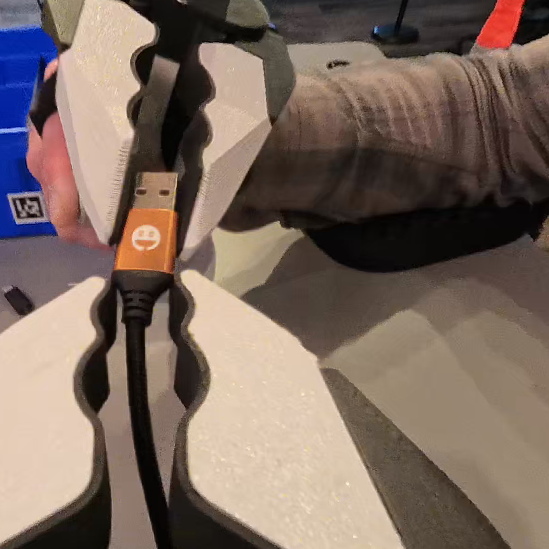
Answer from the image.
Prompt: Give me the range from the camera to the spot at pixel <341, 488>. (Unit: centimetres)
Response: 7.4 centimetres

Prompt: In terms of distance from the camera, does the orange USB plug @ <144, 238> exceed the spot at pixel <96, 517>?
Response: yes

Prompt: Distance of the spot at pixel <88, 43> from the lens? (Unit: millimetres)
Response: 150 millimetres

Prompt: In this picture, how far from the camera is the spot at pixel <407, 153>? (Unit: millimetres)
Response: 388 millimetres

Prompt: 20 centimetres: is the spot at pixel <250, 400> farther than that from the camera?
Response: no

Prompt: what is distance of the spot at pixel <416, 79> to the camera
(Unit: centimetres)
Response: 39.5 centimetres

